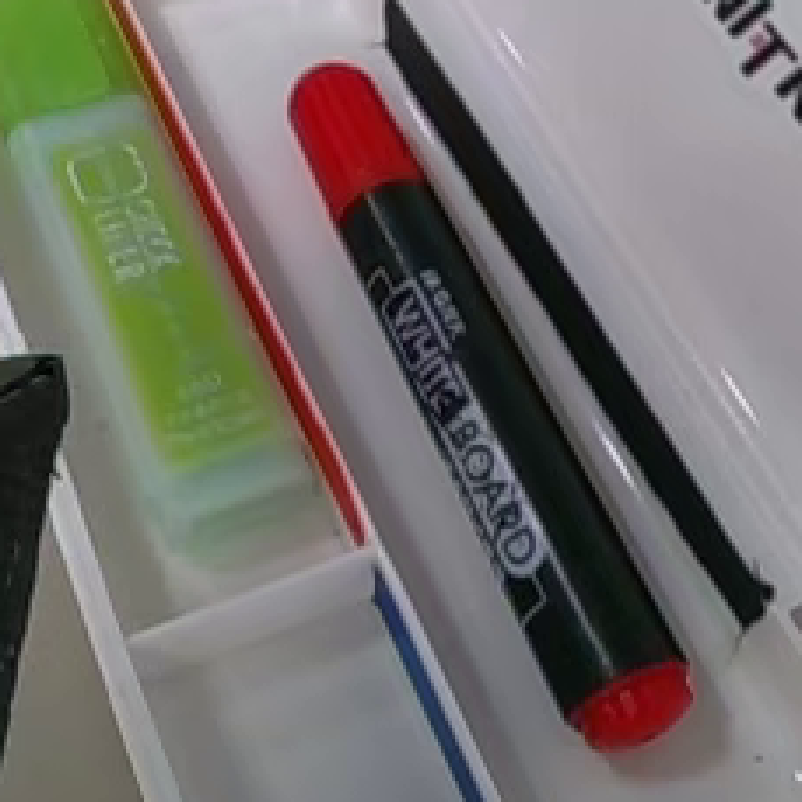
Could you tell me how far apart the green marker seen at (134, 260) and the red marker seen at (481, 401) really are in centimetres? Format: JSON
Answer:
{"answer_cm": 5.9}
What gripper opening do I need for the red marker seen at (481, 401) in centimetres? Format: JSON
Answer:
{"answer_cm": 1.7}
